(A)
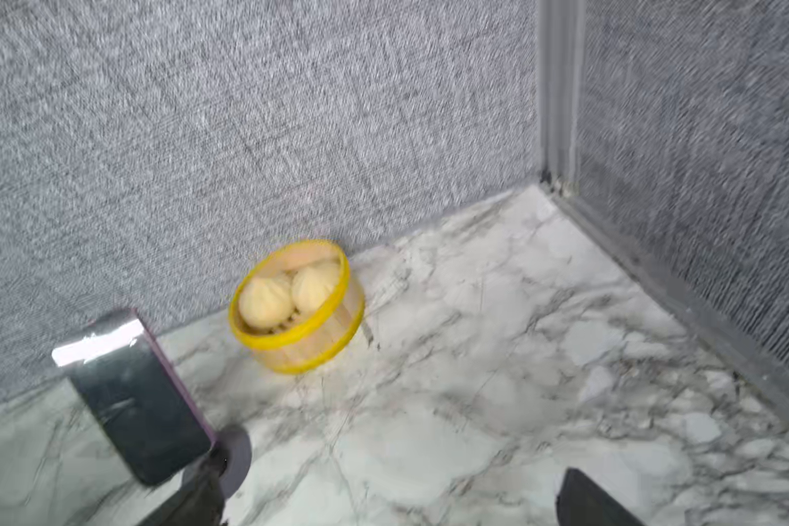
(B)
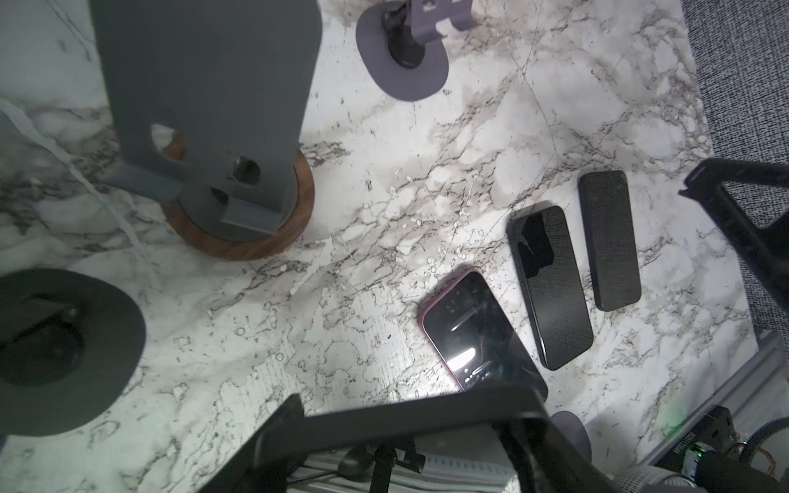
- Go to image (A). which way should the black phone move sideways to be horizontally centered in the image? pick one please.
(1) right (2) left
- (1)
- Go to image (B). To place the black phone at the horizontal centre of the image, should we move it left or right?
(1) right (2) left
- (2)
